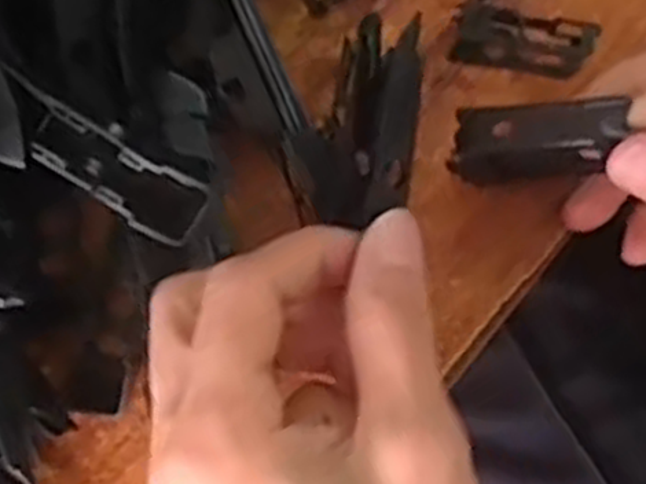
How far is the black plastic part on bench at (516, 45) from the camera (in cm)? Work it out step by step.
Edge pixels: (456, 29), (593, 53)
Physical span ≈ 4.0 cm
Span in the image = √((593 - 456)² + (53 - 29)²) = 139 px
Focal length ≈ 1030 px
Distance from the camera = focal length × physical span / span in the image = 1030 × 4.0 / 139 = 29.6 cm
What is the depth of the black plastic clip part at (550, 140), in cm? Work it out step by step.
Edge pixels: (453, 149), (630, 133)
Physical span ≈ 4.6 cm
Span in the image = √((630 - 453)² + (149 - 133)²) = 178 px
Distance from the camera = focal length × physical span / span in the image = 1030 × 4.6 / 178 = 26.6 cm
